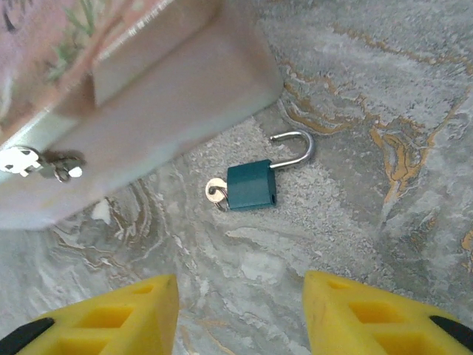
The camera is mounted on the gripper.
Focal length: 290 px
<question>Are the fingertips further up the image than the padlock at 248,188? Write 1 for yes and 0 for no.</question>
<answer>0</answer>
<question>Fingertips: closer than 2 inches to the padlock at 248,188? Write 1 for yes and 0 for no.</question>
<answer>0</answer>
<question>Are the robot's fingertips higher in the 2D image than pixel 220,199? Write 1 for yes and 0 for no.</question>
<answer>0</answer>
